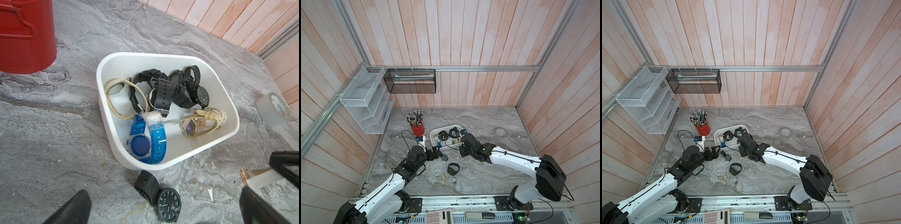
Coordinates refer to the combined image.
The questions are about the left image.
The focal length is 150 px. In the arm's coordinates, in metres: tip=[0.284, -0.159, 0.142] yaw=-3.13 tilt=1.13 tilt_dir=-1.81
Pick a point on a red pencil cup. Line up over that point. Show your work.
Red pencil cup: pixel (5, 24)
Spot straight below the gripper: (117, 207)
Gap right in the picture ≈ -0.151 m
Gap up in the picture ≈ 0.140 m
Picture right, in the arm's axes = (cos(yaw), sin(yaw)) = (cos(-3.13), sin(-3.13)) = (-1.000, -0.012)
Picture up, in the arm's axes = (-sin(yaw), cos(yaw)) = (0.012, -1.000)
Move = gap right × picture right + gap up × picture up = -0.151 × (-1.000, -0.012) + 0.140 × (0.012, -1.000) = (0.153, -0.138) m
New position = tip + move = (0.284, -0.159) + (0.153, -0.138) = (0.437, -0.297) m
Length of the move = √(0.153² + (-0.138)²) = 0.206 m
Lined up before the move (within 0.02 m)? 0.206 ≥ 0.02, so no
